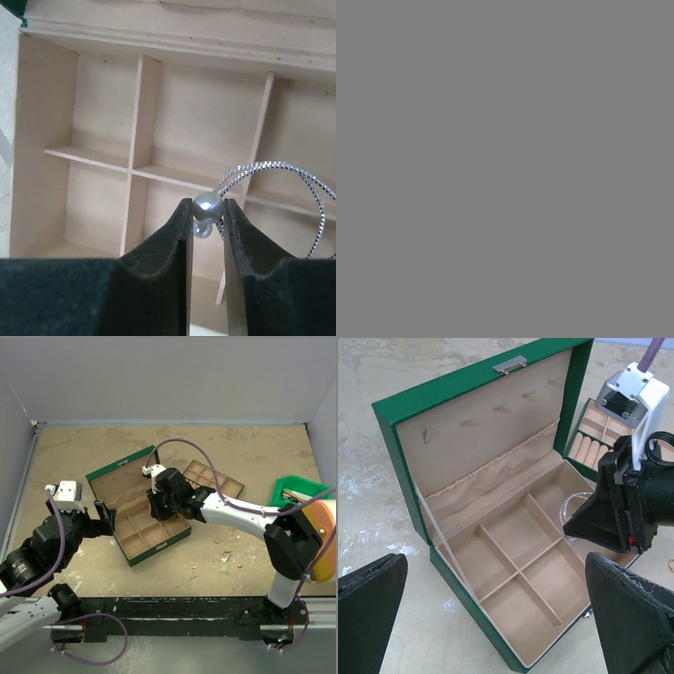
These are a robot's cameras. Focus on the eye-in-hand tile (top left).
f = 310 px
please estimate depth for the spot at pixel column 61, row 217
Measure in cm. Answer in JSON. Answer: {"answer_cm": 27.1}
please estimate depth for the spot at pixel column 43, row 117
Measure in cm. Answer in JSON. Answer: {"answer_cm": 22.8}
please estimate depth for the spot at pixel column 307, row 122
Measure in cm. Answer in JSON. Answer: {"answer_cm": 19.9}
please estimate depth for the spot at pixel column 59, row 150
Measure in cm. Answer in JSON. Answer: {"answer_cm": 24.2}
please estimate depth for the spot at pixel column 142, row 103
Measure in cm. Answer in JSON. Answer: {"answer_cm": 21.3}
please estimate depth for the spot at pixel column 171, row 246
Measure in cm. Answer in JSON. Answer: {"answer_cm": 8.7}
